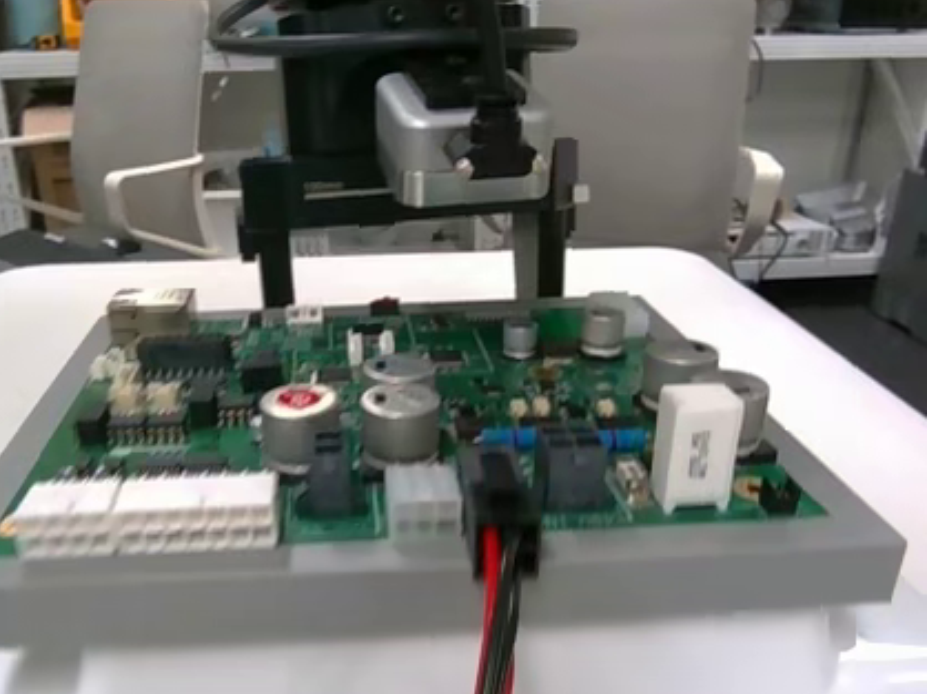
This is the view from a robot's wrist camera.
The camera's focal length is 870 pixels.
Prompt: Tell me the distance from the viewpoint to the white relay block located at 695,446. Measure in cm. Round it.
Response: It's roughly 18cm from the lens.

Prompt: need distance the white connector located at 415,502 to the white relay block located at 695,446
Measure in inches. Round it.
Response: That's roughly 2in.

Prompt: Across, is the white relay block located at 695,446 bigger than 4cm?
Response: no

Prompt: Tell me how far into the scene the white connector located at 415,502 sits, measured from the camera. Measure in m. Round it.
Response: Depth: 0.17m.

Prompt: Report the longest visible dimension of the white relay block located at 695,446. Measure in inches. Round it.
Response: Estimated 1in.

